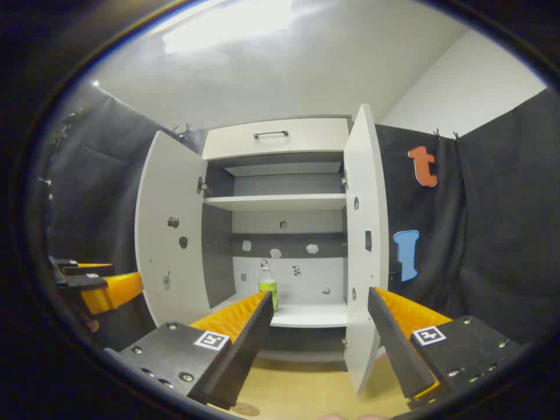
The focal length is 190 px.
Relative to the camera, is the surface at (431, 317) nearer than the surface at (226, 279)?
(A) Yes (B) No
A

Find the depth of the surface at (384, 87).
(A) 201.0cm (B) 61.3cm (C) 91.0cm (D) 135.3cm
D

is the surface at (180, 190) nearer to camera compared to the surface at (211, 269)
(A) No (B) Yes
B

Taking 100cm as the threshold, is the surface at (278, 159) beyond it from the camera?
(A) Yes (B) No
B

